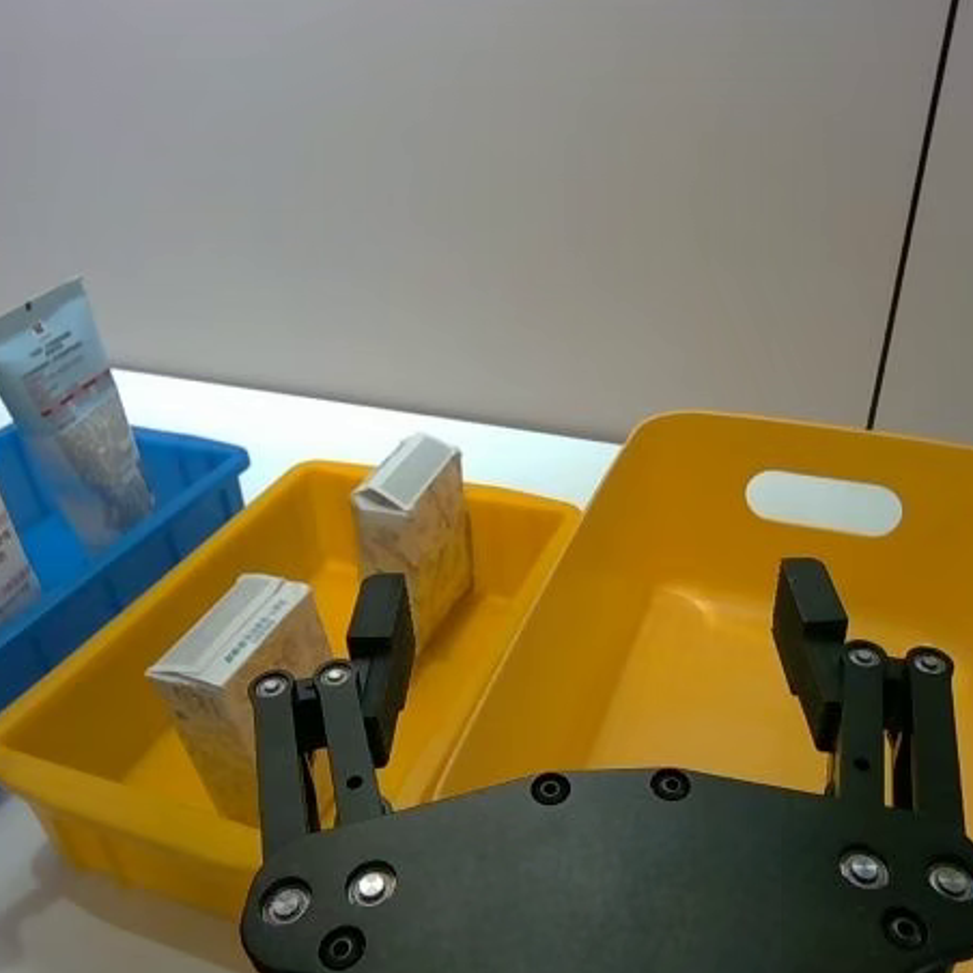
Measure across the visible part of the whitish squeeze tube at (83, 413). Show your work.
Real span ≈ 5.5 cm
Edges: (28, 444), (119, 394)
Apparent span = √((119 - 28)² + (444 - 394)²) = 104 px
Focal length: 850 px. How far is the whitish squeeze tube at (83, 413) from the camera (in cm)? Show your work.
Distance = focal length × real span / apparent span = 850 × 5.5 / 104 = 45.0 cm
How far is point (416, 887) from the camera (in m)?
0.110
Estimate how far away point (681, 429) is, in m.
0.462
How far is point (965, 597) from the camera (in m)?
0.456
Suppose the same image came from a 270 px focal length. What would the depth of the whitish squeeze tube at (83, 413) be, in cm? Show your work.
Distance = focal length × real span / apparent span = 270 × 5.5 / 104 = 14.3 cm
